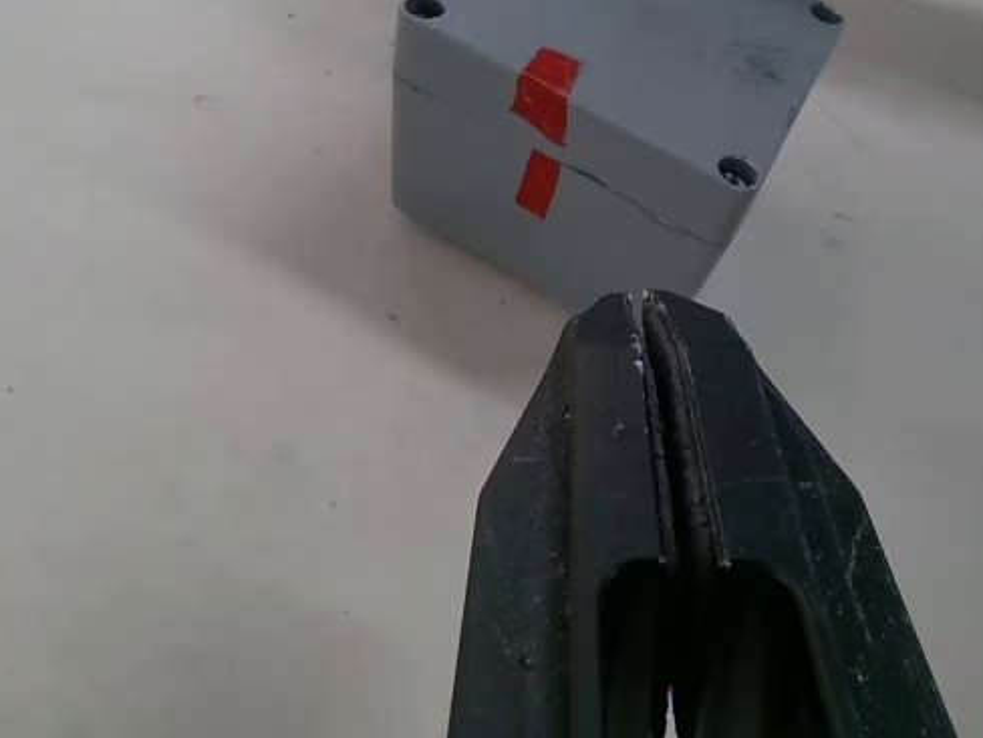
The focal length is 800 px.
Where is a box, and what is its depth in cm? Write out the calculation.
Pixel: (605, 79)
Opposite edges: (403, 2), (759, 186)
Size in the image = sqrt((759 - 403)^2 + (186 - 2)^2) = 401 px
True size ≈ 7.5 cm
Depth = focal length * true size / size in the image = 800 * 7.5 / 401 = 15.0 cm
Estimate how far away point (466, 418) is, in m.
0.165
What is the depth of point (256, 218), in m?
0.180
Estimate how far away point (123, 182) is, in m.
0.178
